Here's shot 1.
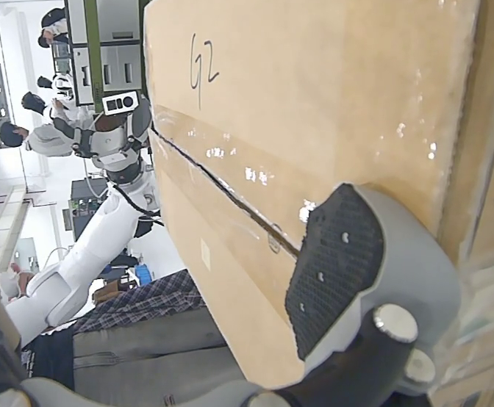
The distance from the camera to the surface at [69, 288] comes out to 0.622 metres.
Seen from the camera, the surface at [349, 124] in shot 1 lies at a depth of 0.105 metres.
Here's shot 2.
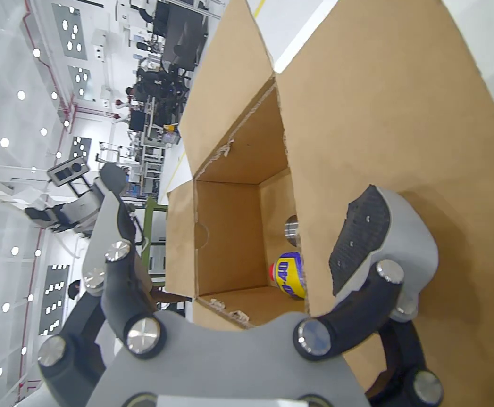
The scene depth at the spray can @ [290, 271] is 0.371 metres.
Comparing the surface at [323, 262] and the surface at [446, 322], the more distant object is the surface at [323, 262].
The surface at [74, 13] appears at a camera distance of 3.830 metres.
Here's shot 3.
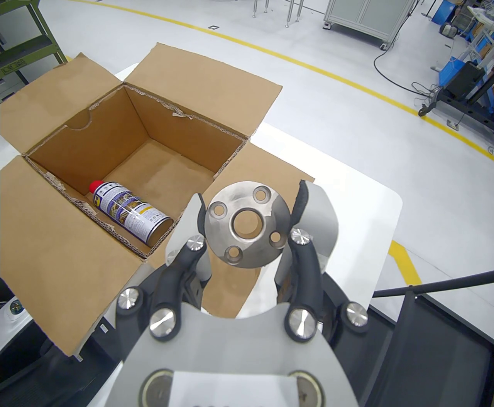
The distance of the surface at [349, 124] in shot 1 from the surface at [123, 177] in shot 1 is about 0.487 metres.
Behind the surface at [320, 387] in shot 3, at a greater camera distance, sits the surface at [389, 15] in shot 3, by 1.751 metres.
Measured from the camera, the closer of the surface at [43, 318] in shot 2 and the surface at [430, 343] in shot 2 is the surface at [430, 343] in shot 2.
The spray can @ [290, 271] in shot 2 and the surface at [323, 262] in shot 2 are 0.222 metres apart.
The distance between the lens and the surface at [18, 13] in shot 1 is 4.653 metres.
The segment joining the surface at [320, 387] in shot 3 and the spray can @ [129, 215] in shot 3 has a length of 0.363 metres.
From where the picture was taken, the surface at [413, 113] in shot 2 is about 0.111 metres away.
